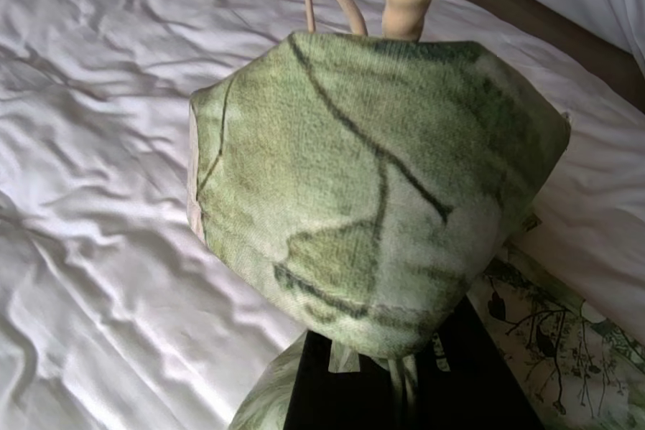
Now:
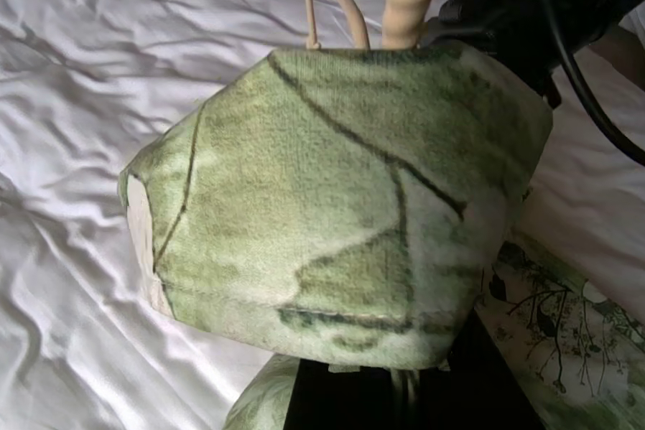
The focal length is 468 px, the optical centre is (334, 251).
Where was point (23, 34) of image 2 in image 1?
[26, 54]
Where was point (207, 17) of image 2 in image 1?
[209, 38]
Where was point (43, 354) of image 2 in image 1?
[39, 374]
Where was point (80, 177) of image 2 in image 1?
[79, 196]
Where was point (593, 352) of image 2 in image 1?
[593, 373]
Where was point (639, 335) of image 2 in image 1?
[639, 356]
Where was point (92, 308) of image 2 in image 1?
[89, 327]
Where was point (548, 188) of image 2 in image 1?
[547, 207]
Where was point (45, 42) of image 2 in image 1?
[48, 62]
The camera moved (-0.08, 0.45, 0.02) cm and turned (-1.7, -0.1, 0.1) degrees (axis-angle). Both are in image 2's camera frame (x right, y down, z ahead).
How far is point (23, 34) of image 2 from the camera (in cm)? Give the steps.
In image 1: (26, 54)
Lens distortion: small
With the camera's turn undone = (26, 54) rotated by (1.7, 0.1, -0.1) degrees = (23, 38)
Disparity in y = 38 - 34 = 4 px, too small to triangulate
Depth by eye ≈ 45.8 cm
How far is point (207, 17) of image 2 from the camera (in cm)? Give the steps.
In image 1: (209, 38)
Lens distortion: small
With the camera's turn undone = (209, 38) rotated by (1.7, 0.1, -0.1) degrees = (208, 21)
Disparity in y = 21 - 17 = 4 px, too small to triangulate
Depth by eye ≈ 48.7 cm
